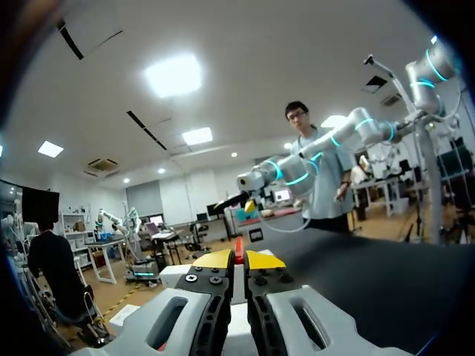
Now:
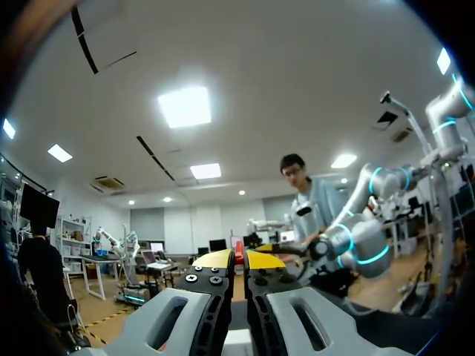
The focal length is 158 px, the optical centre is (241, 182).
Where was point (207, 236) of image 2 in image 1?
[204, 202]
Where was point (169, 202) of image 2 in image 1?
[163, 173]
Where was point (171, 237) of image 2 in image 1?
[169, 208]
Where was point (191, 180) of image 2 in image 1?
[184, 147]
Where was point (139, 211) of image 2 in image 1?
[135, 188]
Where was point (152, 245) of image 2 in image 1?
[152, 219]
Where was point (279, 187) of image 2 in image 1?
[271, 146]
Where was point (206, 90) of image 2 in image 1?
[194, 58]
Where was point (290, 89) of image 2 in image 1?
[277, 52]
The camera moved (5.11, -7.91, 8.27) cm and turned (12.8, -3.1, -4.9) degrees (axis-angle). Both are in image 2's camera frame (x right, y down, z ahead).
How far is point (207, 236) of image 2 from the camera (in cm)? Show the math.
In image 1: (204, 202)
Lens distortion: small
With the camera's turn undone = (204, 202) rotated by (-12.8, 3.1, 4.9) degrees = (208, 236)
Disparity in x = 208 − 207 = 1 px, too small to triangulate
Estimated depth ≈ 468.4 cm
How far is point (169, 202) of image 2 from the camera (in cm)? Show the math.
In image 1: (163, 173)
Lens distortion: too large to triangulate
Estimated depth ≈ 472.2 cm
